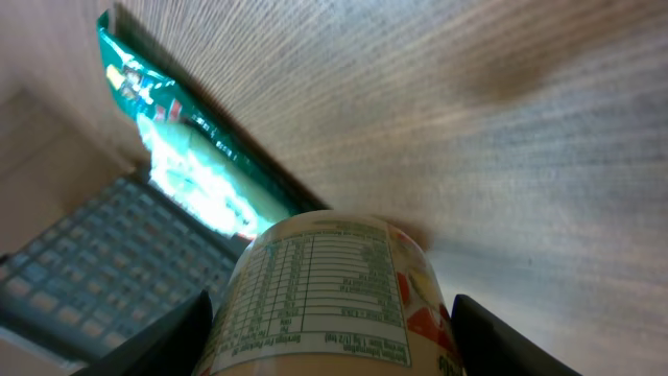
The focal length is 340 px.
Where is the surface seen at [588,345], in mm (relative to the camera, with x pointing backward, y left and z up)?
(-186, -143, -88)

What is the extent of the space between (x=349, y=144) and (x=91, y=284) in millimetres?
500

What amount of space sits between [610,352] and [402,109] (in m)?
0.177

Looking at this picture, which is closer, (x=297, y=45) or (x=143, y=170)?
(x=297, y=45)

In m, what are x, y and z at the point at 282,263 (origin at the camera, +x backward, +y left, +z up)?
(-0.081, 0.012, -0.018)

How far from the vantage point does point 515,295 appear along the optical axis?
0.621 ft

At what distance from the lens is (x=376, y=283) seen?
7.5cm

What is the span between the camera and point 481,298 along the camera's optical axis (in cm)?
21.9

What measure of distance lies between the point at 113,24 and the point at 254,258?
0.696 feet

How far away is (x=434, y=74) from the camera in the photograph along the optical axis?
0.351 feet

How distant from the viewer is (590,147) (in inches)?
3.78

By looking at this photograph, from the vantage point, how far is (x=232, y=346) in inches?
2.67

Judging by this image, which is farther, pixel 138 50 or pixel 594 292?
pixel 138 50

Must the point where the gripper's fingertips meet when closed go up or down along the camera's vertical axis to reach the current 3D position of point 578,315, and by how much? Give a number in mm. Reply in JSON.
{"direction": "down", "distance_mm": 30}

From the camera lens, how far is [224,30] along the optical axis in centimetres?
15.3

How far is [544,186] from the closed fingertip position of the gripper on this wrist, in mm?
85

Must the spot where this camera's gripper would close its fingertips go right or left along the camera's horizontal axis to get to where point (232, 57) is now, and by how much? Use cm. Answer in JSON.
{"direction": "left", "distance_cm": 4.8}

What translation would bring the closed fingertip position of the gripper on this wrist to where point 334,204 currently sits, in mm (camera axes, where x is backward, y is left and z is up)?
(-141, -3, 23)

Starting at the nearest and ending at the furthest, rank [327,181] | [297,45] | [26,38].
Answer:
[297,45] < [327,181] < [26,38]

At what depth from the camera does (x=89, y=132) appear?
0.692 m

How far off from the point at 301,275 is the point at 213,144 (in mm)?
177

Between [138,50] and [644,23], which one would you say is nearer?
[644,23]

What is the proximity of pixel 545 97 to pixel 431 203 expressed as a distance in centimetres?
8.1

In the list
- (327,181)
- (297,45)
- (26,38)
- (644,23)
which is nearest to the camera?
(644,23)

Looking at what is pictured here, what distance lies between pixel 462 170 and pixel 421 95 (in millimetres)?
37

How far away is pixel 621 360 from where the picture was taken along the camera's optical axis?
0.585 feet

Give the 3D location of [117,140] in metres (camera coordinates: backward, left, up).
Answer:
(-0.564, 0.358, 0.079)
